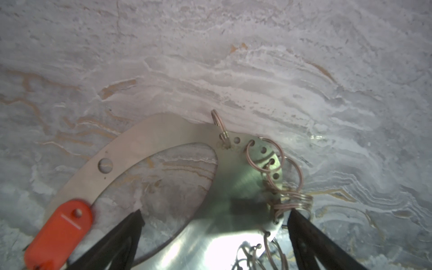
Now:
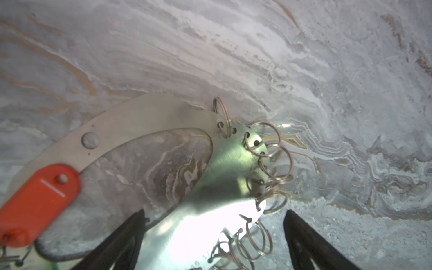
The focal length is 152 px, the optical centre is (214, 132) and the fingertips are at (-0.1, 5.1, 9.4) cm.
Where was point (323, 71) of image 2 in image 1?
[368, 120]
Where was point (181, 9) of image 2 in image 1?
[222, 86]
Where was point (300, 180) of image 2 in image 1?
[352, 236]
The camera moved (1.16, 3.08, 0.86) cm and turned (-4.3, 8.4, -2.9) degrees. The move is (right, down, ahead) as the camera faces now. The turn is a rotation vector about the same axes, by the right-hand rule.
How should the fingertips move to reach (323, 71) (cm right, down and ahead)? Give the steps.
Same point in image 1: (368, 120)
Lens distortion: small
Corrected for the turn = (368, 120) rotated by (4.3, -8.4, 2.9) degrees = (330, 117)
Disparity in y = 117 - 71 = 46 px
Pixels from centre = 117 - 132 = -15 px
Depth = (focal length * move down - pixels from centre * move ahead) / disparity = (152 * 3.08 - (-15) * 0.86) / 46 = (468.16 - (-12.9)) / 46 = 481.06 / 46 = 10.5 cm
Right of the camera: about 7.6 cm
Down from the camera: about -3.9 cm
From the fingertips = (right, down, depth) - fingertips = (7.6, -3.9, 10.5) - (-0.1, 5.1, 9.4) = (7.7, -9.0, 1.1) cm
Between the fingers? no
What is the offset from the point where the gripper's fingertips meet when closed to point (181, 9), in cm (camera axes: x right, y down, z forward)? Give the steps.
Same point in image 1: (222, 86)
Lens distortion: small
Corrected for the turn = (222, 86) rotated by (4.3, -8.4, 2.9) degrees = (202, 73)
Disparity in y = 73 - 9 = 64 px
Pixels from centre = 73 - 132 = -59 px
Depth = (focal length * move down - pixels from centre * move ahead) / disparity = (152 * 3.08 - (-59) * 0.86) / 64 = (468.16 - (-50.74)) / 64 = 518.9 / 64 = 8.1 cm
Right of the camera: about -1.7 cm
Down from the camera: about -6.2 cm
From the fingertips = (right, down, depth) - fingertips = (-1.7, -6.2, 8.1) - (-0.1, 5.1, 9.4) = (-1.6, -11.3, -1.3) cm
Between the fingers? no
